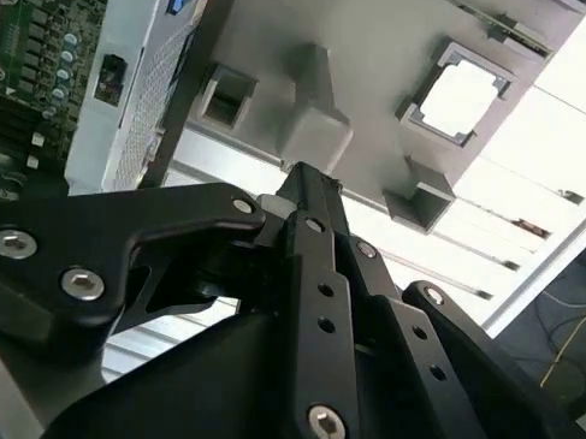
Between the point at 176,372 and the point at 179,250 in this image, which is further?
the point at 179,250

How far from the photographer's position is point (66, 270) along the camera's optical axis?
0.233 ft

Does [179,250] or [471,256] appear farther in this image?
[471,256]

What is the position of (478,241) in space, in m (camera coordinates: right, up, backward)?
(0.164, -0.019, -0.426)

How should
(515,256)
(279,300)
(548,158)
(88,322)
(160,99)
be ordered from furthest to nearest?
(515,256) > (548,158) > (160,99) > (279,300) > (88,322)

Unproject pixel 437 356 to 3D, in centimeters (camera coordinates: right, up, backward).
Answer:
(2.7, -2.6, -9.0)

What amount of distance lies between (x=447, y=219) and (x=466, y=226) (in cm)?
1.9

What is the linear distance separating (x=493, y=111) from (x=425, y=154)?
5.7 centimetres

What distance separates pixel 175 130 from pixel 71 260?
0.293m

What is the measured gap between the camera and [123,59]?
0.178 m

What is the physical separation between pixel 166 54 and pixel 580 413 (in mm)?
2091

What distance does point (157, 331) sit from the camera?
479 millimetres

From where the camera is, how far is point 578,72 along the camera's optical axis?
34.6 cm

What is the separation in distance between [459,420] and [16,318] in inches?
2.67

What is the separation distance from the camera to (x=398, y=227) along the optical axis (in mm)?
418

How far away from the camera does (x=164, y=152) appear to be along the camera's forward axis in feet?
1.182

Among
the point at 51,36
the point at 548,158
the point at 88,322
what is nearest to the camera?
the point at 88,322

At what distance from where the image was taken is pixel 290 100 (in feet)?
1.153

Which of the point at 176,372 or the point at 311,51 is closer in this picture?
the point at 176,372

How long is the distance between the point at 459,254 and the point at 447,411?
14.95 inches

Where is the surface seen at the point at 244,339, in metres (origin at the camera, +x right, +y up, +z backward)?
(-0.008, -0.021, -0.081)

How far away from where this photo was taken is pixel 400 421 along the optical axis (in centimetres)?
7.9

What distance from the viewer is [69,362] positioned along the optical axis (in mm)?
69
